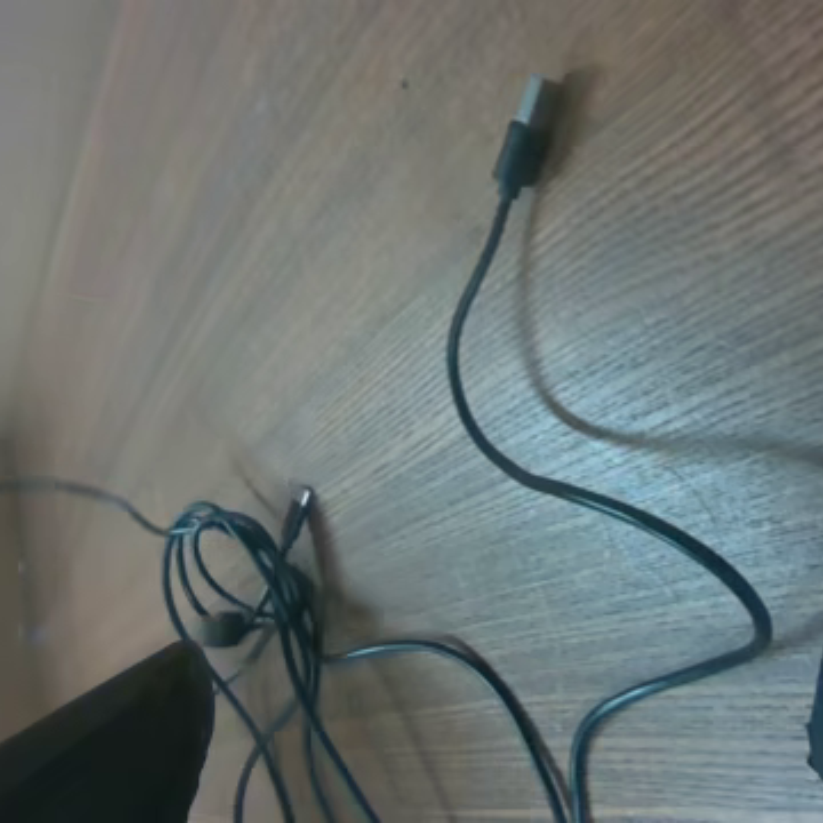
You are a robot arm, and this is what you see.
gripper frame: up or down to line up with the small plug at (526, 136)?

up

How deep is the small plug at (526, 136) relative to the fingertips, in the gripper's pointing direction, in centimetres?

13.9

